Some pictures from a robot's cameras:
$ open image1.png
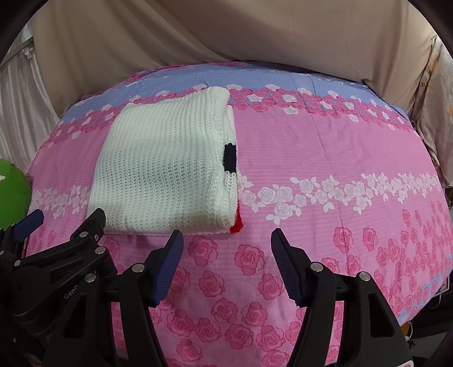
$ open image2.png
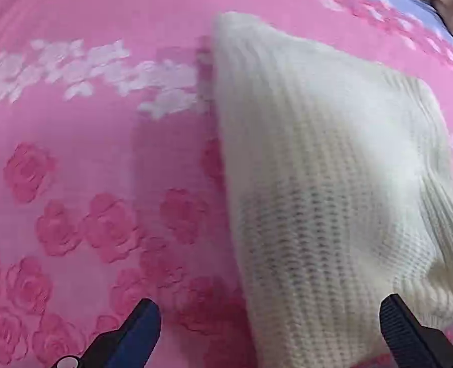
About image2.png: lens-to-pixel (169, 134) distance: 20.8 centimetres.
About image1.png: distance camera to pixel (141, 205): 19.3 centimetres.
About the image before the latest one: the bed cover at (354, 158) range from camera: 27.0 centimetres.
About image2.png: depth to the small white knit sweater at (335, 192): 16.0 centimetres.
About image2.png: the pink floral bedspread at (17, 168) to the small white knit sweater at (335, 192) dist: 18.7 centimetres.
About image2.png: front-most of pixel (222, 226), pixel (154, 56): Pixel (222, 226).
